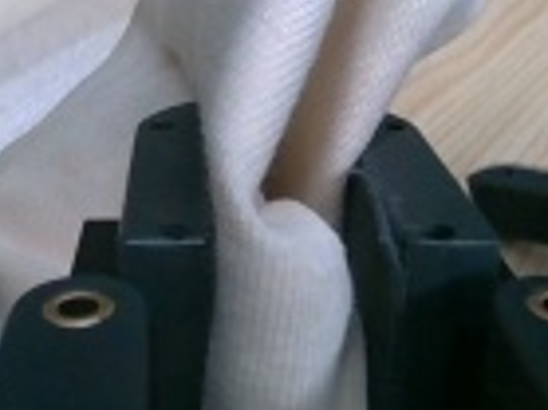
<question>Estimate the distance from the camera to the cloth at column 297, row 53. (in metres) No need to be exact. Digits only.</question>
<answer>0.09</answer>
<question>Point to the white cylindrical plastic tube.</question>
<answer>White cylindrical plastic tube not found</answer>
